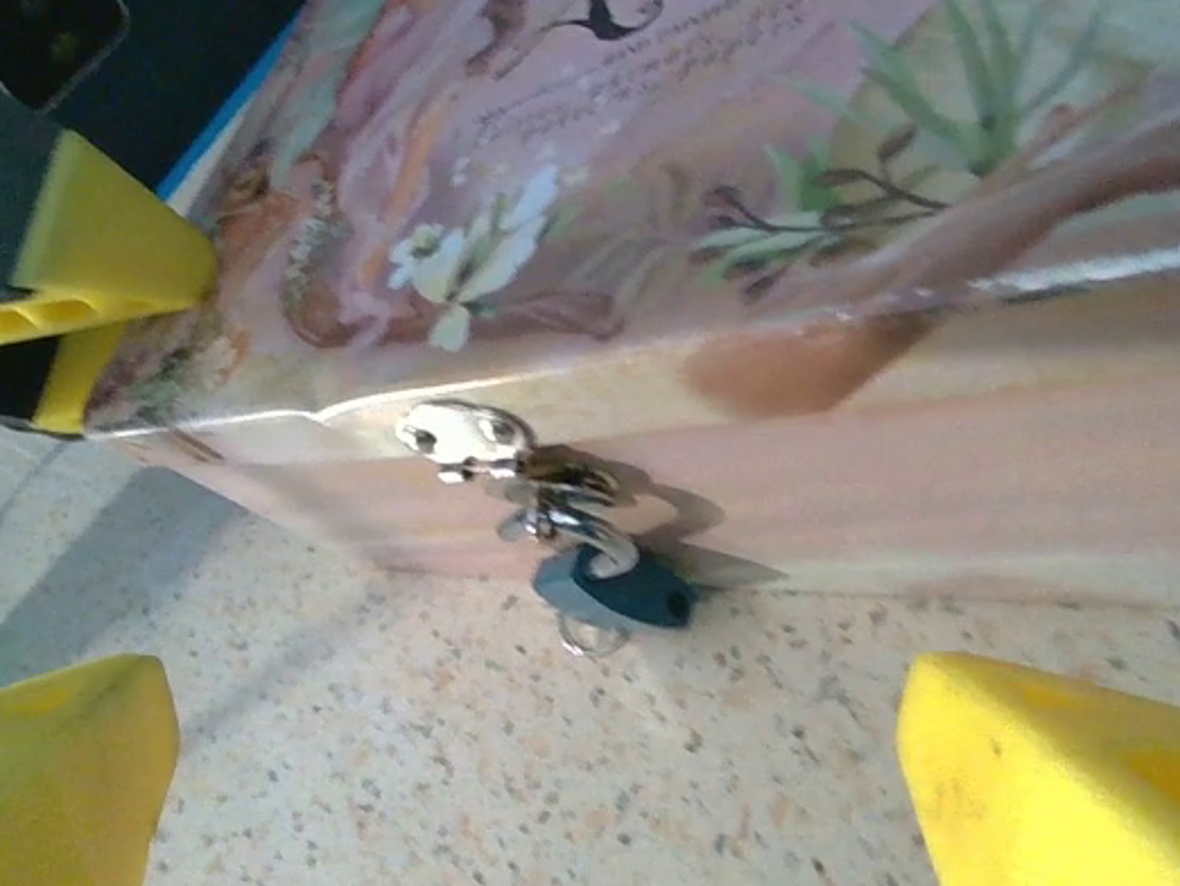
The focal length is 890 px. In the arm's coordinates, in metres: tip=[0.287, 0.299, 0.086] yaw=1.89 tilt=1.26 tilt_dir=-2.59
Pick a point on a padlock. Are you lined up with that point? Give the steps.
Padlock: pixel (618, 593)
Going straight down, the gripper lands at: (825, 848)
Error right in the picture: about -0.019 m
Error up in the picture: about 0.040 m
Picture right, in the arm's axes = (cos(yaw), sin(yaw)) = (cos(1.89), sin(1.89)) = (-0.314, 0.949)
Picture up, in the arm's axes = (-sin(yaw), cos(yaw)) = (-0.949, -0.314)
Move = error right * picture right + error up * picture up = -0.019 * (-0.314, 0.949) + 0.040 * (-0.949, -0.314) = (-0.032, -0.031) m
Target = tip + move = (0.287, 0.299) + (-0.032, -0.031) = (0.255, 0.268) m
Length of the move = sqrt((-0.032)^2 + (-0.031)^2) = 0.045 m
Lined up (within 0.02 m)? 0.045 >= 0.02, so no
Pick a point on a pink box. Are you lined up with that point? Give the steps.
Pink box: pixel (744, 111)
Going straight down, the gripper lands at: (825, 848)
Error right in the picture: about 0.040 m (measured in the arm's xy plane; from this camera angle, the point appears left of the landing spot)
Error up in the picture: about 0.061 m
Picture right, in the arm's axes = (cos(yaw), sin(yaw)) = (cos(1.89), sin(1.89)) = (-0.314, 0.949)
Picture up, in the arm's axes = (-sin(yaw), cos(yaw)) = (-0.949, -0.314)
Move = error right * picture right + error up * picture up = 0.040 * (-0.314, 0.949) + 0.061 * (-0.949, -0.314) = (-0.070, 0.019) m
Target = tip + move = (0.287, 0.299) + (-0.070, 0.019) = (0.217, 0.318) m
Length of the move = sqrt((-0.070)^2 + 0.019^2) = 0.073 m
Lined up (within 0.02 m)? 0.073 >= 0.02, so no
